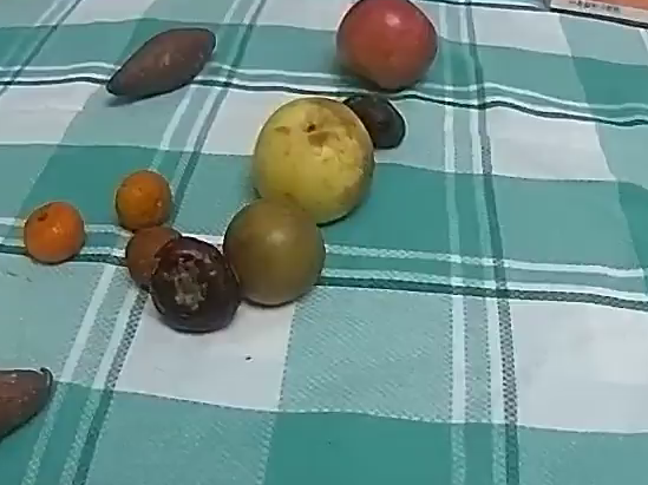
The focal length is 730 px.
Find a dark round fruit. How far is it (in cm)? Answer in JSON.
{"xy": [197, 292], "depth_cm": 31.4}
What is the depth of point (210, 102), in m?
0.464
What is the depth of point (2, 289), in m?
0.336
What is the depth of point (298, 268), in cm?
32.7
